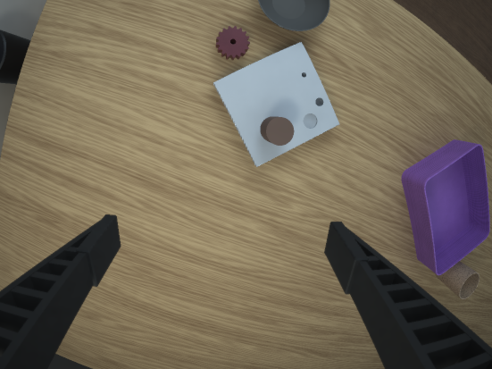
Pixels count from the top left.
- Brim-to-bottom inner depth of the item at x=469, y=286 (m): 0.083 m
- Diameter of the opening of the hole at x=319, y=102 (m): 0.012 m
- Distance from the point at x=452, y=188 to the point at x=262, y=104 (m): 0.411 m
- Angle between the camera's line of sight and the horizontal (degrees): 74°
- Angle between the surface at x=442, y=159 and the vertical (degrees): 0°
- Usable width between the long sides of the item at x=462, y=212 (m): 0.154 m
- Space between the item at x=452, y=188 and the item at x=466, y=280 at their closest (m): 0.030 m
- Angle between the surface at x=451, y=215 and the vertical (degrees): 90°
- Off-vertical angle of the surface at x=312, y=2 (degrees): 49°
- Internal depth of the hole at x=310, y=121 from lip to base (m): 0.004 m
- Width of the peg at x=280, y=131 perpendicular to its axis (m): 0.035 m
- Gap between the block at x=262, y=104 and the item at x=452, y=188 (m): 0.158 m
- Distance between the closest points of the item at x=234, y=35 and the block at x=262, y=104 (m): 0.016 m
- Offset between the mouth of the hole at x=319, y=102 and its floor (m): 0.013 m
